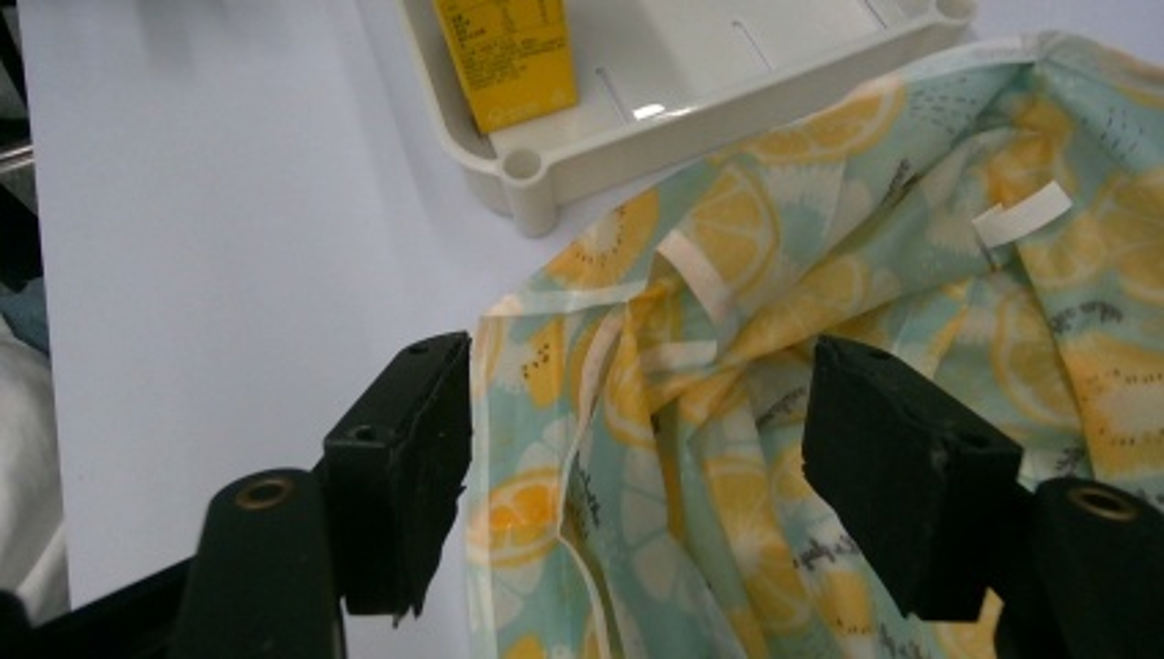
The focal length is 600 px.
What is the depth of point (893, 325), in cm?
18.2
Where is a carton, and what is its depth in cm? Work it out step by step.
Pixel: (509, 53)
Edge pixels: (457, 69), (567, 35)
Span in the image = √((567 - 457)² + (69 - 35)²) = 115 px
Real span ≈ 4.1 cm
Depth = focal length · real span / span in the image = 600 · 4.1 / 115 = 21.4 cm
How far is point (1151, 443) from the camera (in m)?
0.166
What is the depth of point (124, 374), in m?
0.219
